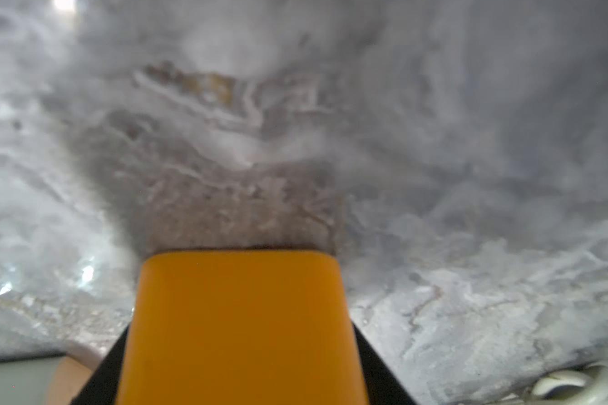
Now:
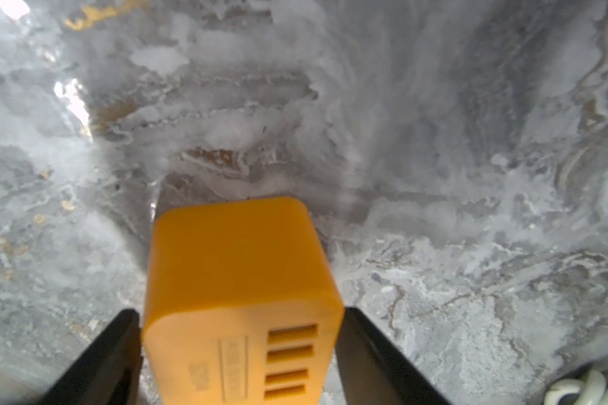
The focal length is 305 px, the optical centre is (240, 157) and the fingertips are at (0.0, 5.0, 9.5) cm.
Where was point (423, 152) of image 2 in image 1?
[572, 118]
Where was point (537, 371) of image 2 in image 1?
[545, 362]
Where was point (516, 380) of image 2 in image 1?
[519, 367]
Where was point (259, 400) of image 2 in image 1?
out of view
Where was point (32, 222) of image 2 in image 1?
out of view
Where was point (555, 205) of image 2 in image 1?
out of view
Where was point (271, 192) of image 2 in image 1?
[295, 158]
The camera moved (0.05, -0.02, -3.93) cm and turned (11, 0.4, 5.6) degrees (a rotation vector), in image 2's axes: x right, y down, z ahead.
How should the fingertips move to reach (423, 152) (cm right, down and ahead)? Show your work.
Same point in image 1: (572, 118)
Lens distortion: small
With the camera's turn undone = (572, 118) rotated by (-11, -0.4, -5.6) degrees = (560, 145)
Disparity in x = 560 - 423 = 137 px
Pixels from centre = 560 - 240 = 320 px
Depth = (focal length · move right - pixels from centre · move ahead) / disparity = (305 · 0.05 - 320 · (-3.93)) / 137 = (15.25 - (-1257.6)) / 137 = 1272.85 / 137 = 9.3 cm
Right of the camera = (x - centre x) · depth / focal length = (423 - 240) · 9.3 / 305 = 5.6 cm
Down from the camera = (y - centre y) · depth / focal length = (152 - 157) · 9.3 / 305 = -0.2 cm
Offset = (right, down, depth) - fingertips = (5.6, -0.2, 9.3) - (0.0, 5.0, 9.5) = (5.6, -5.2, -0.2) cm
If I closed now, would that point be between the fingertips? no
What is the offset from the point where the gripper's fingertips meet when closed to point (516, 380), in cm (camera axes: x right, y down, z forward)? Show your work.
Same point in image 1: (519, 367)
Lens distortion: small
With the camera's turn undone = (519, 367) rotated by (-11, -0.4, -5.6) degrees = (585, 430)
Disparity in x = 585 - 516 = 69 px
Pixels from centre = 585 - 240 = 345 px
Depth = (focal length · move right - pixels from centre · move ahead) / disparity = (305 · 0.05 - 345 · (-3.93)) / 69 = (15.25 - (-1355.85)) / 69 = 1371.1 / 69 = 19.9 cm
Right of the camera ≈ 18.0 cm
Down from the camera ≈ 13.7 cm
Offset = (right, down, depth) - fingertips = (18.0, 13.7, 19.9) - (0.0, 5.0, 9.5) = (18.0, 8.7, 10.4) cm
If I closed now, would that point be between the fingertips? no
